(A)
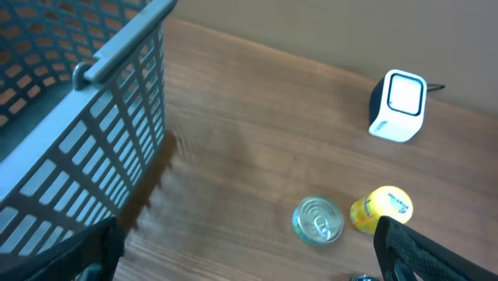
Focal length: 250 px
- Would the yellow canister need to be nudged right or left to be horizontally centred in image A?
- Left
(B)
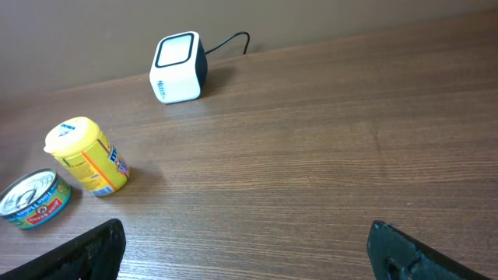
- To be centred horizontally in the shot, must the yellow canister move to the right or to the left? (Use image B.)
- Right
